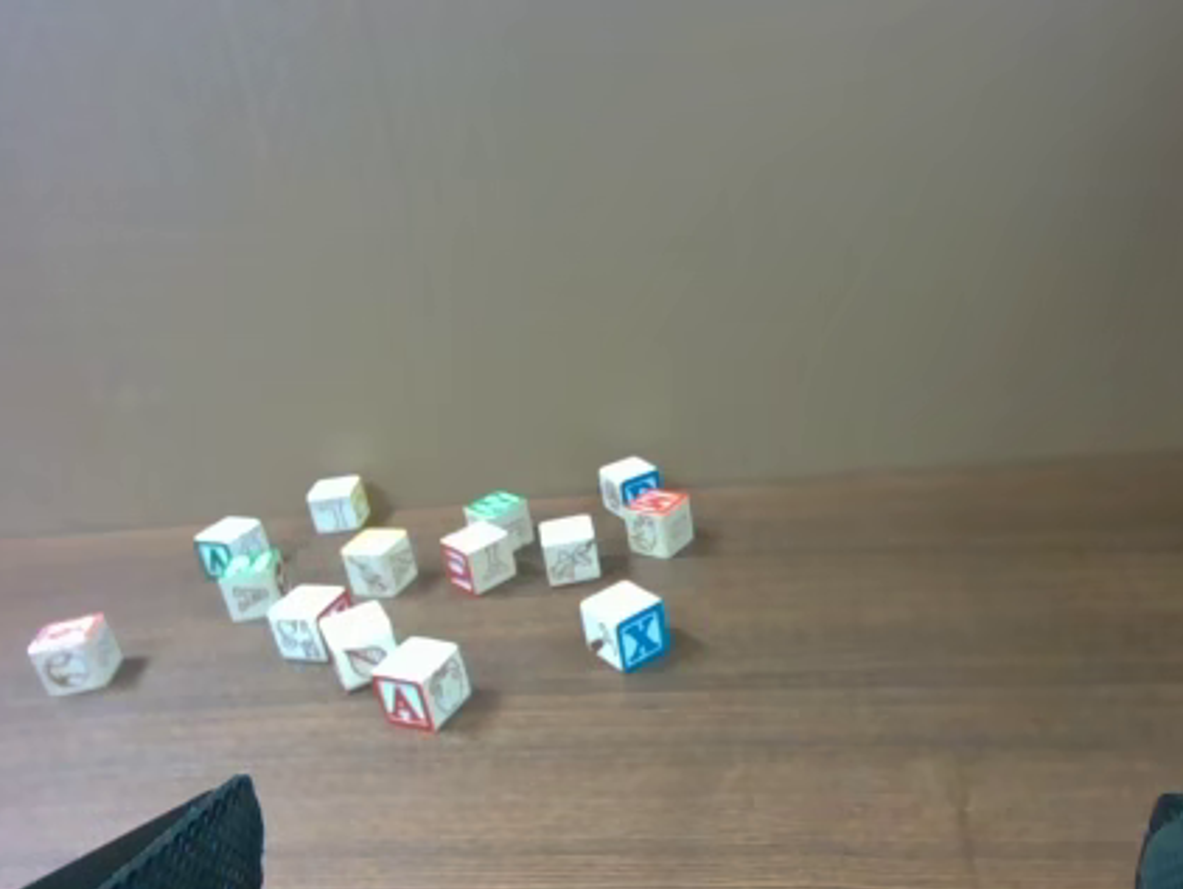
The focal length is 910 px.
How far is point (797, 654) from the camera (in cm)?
44.9
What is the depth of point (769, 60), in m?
0.53
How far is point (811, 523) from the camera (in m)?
0.57
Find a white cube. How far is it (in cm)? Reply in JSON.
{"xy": [77, 657], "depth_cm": 48.5}
